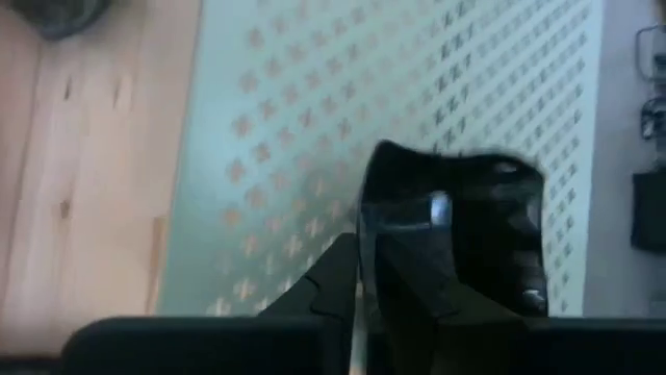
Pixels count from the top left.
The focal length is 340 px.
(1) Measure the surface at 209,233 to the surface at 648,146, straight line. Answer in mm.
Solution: approximately 2682 millimeters
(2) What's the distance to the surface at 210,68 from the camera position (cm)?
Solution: approximately 11.1 centimeters
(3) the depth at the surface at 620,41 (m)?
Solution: approximately 1.876 meters
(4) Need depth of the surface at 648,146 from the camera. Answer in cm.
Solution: approximately 197.7 centimeters
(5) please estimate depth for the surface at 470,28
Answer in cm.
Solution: approximately 16.1 centimeters
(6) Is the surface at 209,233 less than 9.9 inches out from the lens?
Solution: yes
